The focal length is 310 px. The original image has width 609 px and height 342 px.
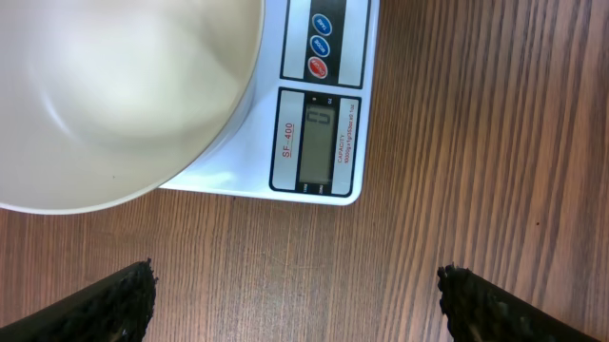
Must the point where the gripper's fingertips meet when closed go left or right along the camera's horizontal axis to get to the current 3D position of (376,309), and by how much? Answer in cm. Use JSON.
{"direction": "right", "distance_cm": 5.3}

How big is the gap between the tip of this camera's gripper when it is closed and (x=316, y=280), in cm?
13.8

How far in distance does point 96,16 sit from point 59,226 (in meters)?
0.15

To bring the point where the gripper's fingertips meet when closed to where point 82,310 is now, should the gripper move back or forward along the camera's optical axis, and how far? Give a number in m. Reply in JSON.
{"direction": "back", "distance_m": 0.030}

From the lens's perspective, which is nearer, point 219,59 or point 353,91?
point 219,59

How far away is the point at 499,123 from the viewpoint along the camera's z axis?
22.2 cm

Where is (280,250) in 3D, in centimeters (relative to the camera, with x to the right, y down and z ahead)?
(-1.9, 5.7, 22.5)

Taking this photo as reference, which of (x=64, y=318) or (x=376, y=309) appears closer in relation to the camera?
(x=64, y=318)

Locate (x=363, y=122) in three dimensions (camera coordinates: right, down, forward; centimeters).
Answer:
(3.8, -3.4, 20.7)

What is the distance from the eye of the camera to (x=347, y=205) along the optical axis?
0.735ft

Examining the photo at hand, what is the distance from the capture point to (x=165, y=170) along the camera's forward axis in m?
0.16

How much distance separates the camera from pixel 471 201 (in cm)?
22.3

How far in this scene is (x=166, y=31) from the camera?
0.604 feet

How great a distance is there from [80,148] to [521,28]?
30.0 centimetres

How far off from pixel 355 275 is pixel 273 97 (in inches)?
5.47

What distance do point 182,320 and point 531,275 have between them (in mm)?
259

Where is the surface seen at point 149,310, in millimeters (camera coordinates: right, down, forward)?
(-48, 43, 95)

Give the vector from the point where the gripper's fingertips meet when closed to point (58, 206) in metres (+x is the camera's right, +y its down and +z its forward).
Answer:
(-0.100, -0.020, 0.029)

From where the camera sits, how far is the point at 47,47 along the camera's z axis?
0.580 ft

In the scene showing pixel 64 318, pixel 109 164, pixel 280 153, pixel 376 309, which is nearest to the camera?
pixel 64 318

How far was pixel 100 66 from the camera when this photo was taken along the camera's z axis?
18.4 cm

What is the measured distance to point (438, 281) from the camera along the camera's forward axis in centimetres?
22.5

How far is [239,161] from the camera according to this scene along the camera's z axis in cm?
20.1

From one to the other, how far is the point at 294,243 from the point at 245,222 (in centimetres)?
3.8

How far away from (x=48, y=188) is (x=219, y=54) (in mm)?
109

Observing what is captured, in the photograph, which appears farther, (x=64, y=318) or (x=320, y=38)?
(x=320, y=38)

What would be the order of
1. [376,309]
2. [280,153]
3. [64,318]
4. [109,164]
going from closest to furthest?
[64,318] → [109,164] → [280,153] → [376,309]
